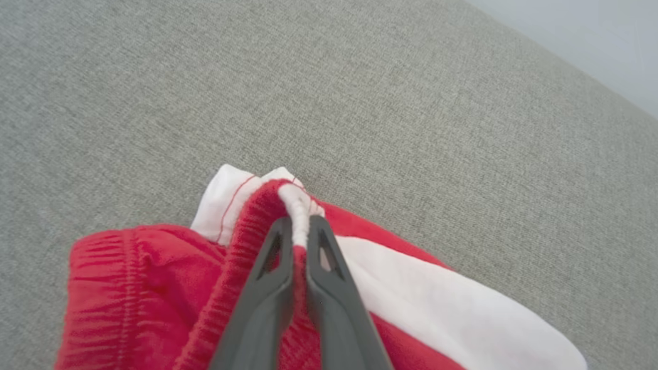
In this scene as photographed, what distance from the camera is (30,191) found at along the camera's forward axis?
0.130 m

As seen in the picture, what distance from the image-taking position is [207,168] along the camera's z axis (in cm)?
14.8

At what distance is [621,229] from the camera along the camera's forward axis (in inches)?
7.39

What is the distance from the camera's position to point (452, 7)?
241mm

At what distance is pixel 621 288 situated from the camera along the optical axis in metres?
0.171

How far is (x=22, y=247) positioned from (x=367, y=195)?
139 mm

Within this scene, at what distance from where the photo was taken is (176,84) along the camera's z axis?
6.35 inches

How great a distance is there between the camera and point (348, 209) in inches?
6.08

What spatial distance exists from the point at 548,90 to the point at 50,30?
0.273 m

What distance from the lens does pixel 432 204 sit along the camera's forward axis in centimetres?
16.6

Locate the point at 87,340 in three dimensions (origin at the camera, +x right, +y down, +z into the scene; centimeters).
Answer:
(-7.1, 4.6, 9.4)

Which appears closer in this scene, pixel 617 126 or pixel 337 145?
pixel 337 145

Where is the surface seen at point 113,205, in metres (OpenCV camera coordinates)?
(-0.086, 0.008, 0.134)

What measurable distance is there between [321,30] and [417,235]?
0.122m

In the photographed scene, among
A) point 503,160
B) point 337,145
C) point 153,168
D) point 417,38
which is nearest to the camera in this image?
point 153,168

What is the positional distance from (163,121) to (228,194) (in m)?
0.050

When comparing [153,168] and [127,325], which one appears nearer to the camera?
[127,325]

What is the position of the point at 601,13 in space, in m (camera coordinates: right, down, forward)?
(0.264, -0.166, 0.356)

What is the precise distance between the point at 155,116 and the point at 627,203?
25.0 centimetres

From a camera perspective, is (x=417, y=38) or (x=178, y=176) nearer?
(x=178, y=176)

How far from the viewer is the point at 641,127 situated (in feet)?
0.769

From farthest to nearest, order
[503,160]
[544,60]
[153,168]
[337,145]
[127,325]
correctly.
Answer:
1. [544,60]
2. [503,160]
3. [337,145]
4. [153,168]
5. [127,325]

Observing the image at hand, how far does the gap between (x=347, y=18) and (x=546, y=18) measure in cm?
28.6
